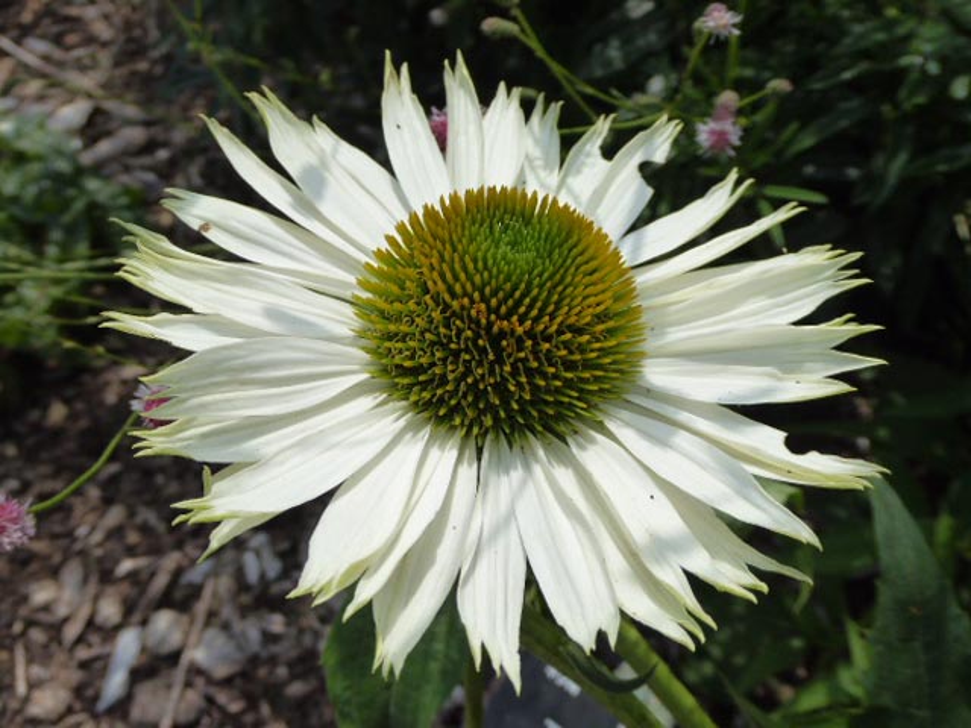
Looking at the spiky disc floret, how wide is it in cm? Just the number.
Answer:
3.6
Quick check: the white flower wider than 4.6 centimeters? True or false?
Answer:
True.
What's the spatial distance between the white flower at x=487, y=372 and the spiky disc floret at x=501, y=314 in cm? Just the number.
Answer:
0.9
